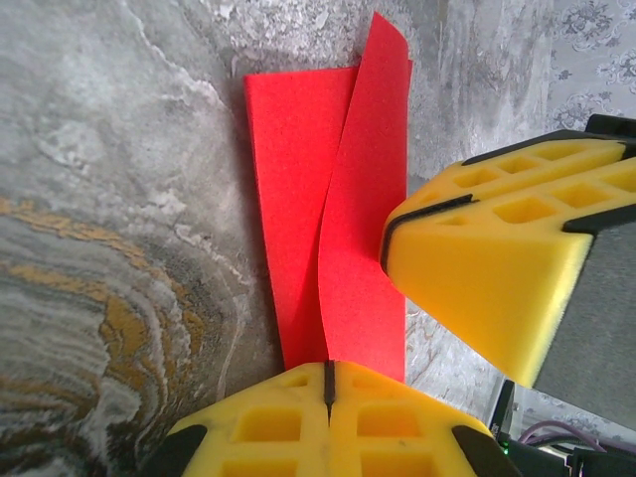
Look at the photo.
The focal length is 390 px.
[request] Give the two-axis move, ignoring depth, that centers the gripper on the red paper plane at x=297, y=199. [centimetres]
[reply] 0.7 centimetres left; 4.3 centimetres up
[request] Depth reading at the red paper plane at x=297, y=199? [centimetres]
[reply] ~8.5 centimetres
